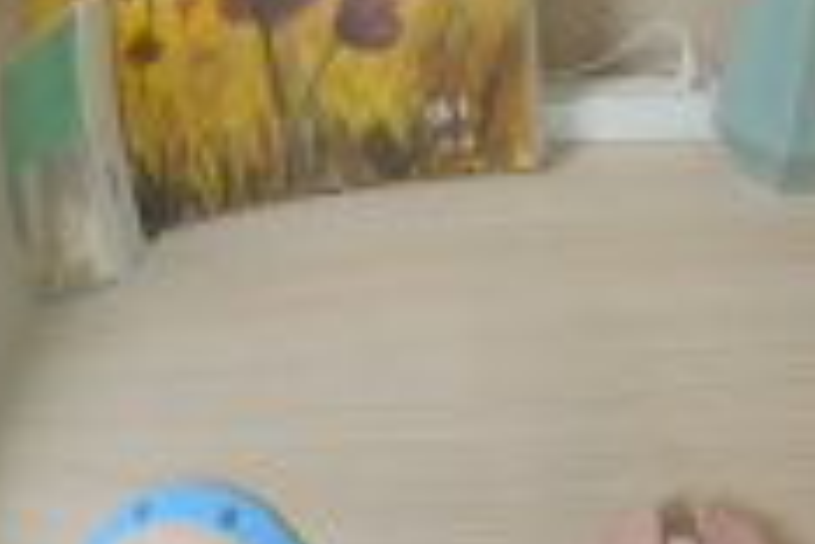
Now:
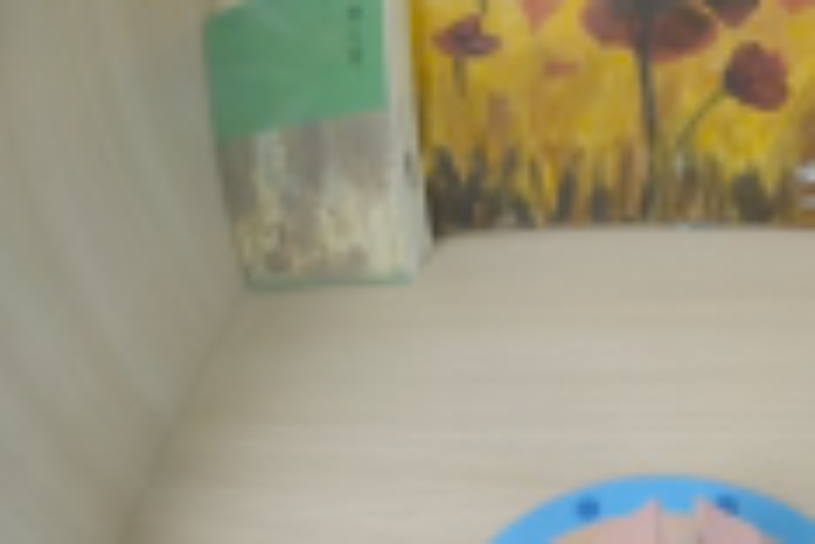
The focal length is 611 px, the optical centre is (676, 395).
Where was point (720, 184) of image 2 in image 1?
[351, 142]
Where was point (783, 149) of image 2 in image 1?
[406, 91]
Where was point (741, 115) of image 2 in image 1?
[357, 62]
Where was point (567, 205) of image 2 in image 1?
[229, 189]
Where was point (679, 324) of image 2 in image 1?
[272, 308]
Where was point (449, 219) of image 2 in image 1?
[152, 218]
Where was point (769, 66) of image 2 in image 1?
[379, 2]
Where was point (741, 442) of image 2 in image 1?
[265, 446]
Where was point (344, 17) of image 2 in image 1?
[56, 60]
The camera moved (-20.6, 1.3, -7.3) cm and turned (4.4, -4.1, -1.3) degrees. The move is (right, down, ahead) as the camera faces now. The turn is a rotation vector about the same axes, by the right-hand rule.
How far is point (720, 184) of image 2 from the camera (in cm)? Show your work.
Match in image 1: (351, 142)
Lens distortion: too large to triangulate
Estimated depth: about 41.2 cm
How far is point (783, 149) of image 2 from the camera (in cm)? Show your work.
Match in image 1: (406, 91)
Lens distortion: too large to triangulate
Estimated depth: about 39.5 cm
